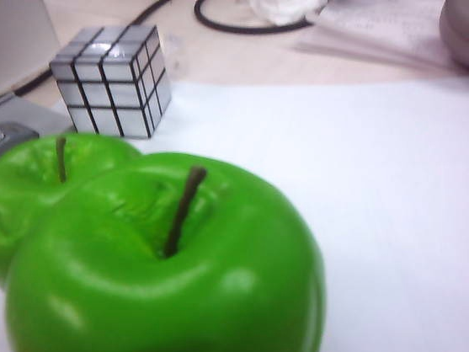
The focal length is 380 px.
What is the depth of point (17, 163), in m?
0.150
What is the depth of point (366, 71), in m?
0.310
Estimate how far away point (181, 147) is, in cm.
26.3
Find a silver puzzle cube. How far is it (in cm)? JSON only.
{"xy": [110, 75], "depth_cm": 24.5}
